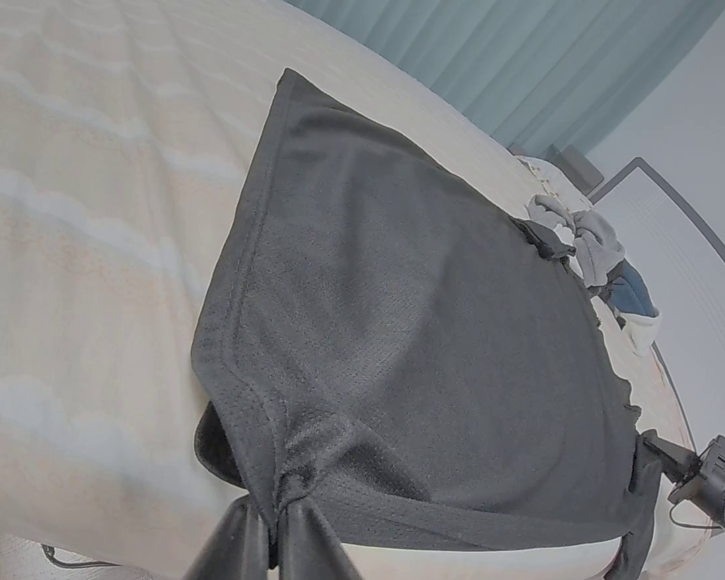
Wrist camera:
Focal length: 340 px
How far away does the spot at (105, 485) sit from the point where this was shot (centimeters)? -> Seen from the camera, the spot at (105, 485) lies at a depth of 7.3 centimetres.
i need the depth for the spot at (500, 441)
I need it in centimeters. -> The spot at (500, 441) has a depth from the camera of 19.6 centimetres.
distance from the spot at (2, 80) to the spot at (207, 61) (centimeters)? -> The straight-line distance between the spot at (2, 80) and the spot at (207, 61) is 19.2 centimetres.
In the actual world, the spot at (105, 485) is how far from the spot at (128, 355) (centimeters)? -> Straight-line distance, the spot at (105, 485) to the spot at (128, 355): 4.4 centimetres.
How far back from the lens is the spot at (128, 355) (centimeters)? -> The spot at (128, 355) sits 9.5 centimetres from the camera.
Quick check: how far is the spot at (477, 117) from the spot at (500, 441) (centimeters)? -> A string stretched from the spot at (477, 117) to the spot at (500, 441) would measure 182.2 centimetres.
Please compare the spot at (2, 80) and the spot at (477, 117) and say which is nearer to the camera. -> Weighing the spot at (2, 80) against the spot at (477, 117) for camera distance, the nearer is the spot at (2, 80).
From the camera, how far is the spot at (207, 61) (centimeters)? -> From the lens, the spot at (207, 61) is about 27.3 centimetres away.
